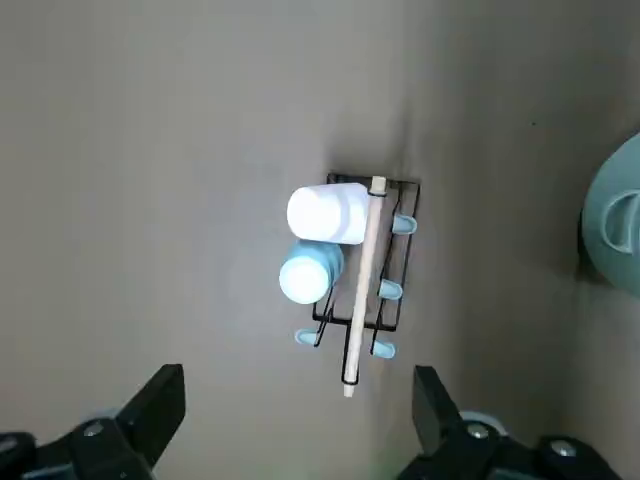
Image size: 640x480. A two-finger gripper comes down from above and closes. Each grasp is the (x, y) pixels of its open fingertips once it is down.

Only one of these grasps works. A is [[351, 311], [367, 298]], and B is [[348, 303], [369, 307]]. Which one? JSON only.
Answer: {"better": "B", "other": "finger_hits_object"}

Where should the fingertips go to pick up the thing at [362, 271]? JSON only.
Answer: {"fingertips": [[345, 294], [374, 298]]}

